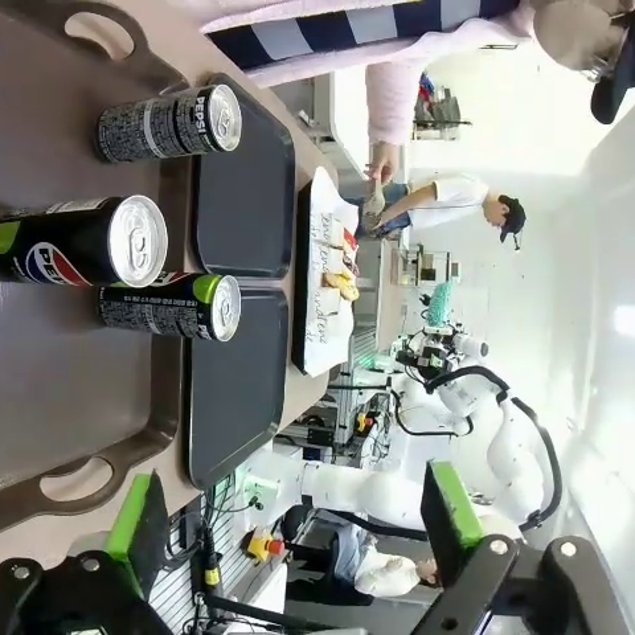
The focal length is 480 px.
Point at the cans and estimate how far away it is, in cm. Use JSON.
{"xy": [86, 244], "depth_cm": 26.9}
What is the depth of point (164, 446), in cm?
51.4
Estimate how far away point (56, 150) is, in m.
0.354
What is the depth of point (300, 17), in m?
0.601
